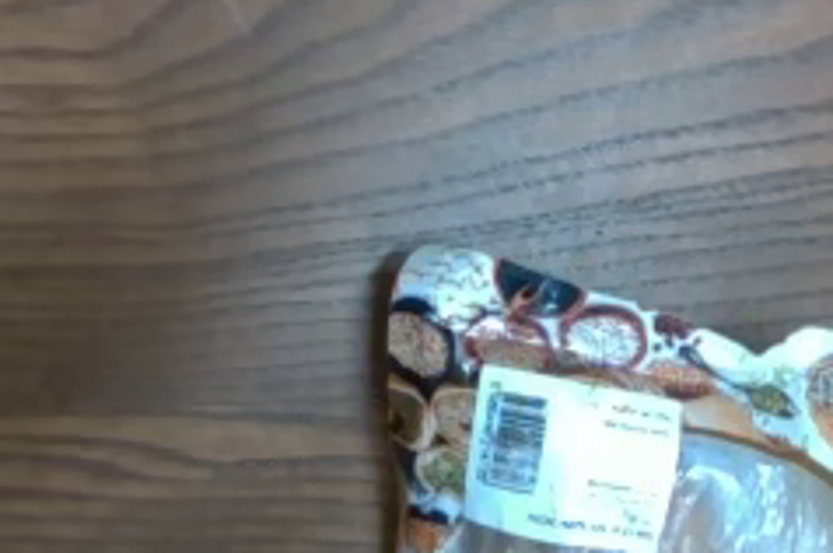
1. Is the white barcode label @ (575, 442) too wide to fit in the gripper, which opens to 0.095 m?
no
2. Would the white barcode label have to shift to the right or to the left to be centred horizontally in the shot?
left
